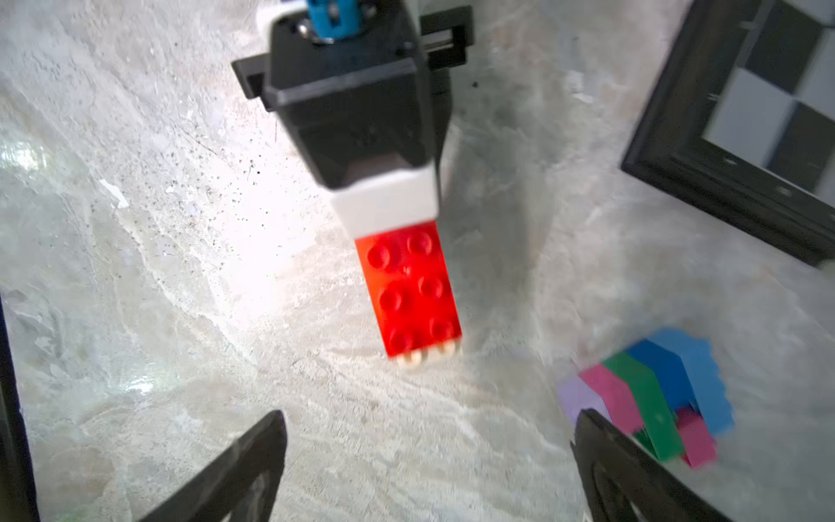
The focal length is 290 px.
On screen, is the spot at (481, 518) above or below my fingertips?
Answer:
below
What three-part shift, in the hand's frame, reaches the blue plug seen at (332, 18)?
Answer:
2.2 centimeters to the left, 10.3 centimeters up, 1.9 centimeters forward
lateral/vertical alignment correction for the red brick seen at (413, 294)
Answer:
0.6 centimeters to the left, 1.2 centimeters up
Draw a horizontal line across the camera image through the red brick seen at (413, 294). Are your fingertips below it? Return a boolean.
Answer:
true
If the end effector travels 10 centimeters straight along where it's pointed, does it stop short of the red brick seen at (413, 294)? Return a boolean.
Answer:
false
